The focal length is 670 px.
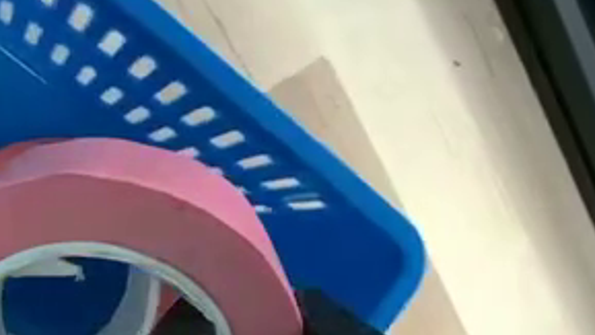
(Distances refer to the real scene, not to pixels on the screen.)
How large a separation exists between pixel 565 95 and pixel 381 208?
0.135 m

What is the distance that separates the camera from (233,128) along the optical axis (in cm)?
16.8

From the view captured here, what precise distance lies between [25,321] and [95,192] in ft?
0.384

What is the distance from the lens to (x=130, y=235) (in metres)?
0.089

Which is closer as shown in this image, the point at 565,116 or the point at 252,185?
the point at 252,185

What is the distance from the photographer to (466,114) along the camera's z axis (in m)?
0.266

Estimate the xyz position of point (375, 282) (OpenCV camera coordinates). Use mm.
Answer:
(21, 32, 186)

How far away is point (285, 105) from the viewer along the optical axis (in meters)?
0.233

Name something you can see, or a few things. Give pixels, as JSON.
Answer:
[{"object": "pink tape roll", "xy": [93, 309]}]

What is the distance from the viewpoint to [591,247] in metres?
0.302

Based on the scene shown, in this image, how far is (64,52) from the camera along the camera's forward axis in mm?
174

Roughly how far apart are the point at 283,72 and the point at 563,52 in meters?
0.114

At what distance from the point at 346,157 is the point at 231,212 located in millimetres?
150

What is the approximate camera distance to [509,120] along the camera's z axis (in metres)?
0.275

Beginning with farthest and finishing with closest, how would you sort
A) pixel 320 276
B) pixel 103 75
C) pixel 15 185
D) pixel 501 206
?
pixel 501 206
pixel 320 276
pixel 103 75
pixel 15 185

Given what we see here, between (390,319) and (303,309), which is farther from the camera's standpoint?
(390,319)

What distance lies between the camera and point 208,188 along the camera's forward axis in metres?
0.103

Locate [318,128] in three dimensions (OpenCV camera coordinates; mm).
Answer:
(6, -13, 239)
